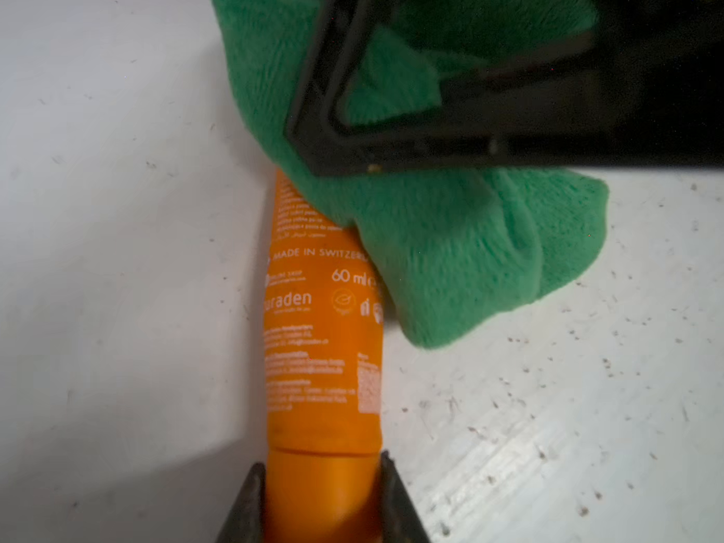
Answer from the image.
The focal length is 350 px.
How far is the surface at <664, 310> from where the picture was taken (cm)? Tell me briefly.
The surface at <664, 310> is at a depth of 13.5 cm.

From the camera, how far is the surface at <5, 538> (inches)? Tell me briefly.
Along the camera's viewing axis, the surface at <5, 538> is 3.0 in out.

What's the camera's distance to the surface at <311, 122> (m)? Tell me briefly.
The distance from the camera to the surface at <311, 122> is 0.081 m.

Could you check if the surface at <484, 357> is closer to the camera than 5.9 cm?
no

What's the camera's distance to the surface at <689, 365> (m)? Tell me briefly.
In camera coordinates, the surface at <689, 365> has a depth of 0.131 m.

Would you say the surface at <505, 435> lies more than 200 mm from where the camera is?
no

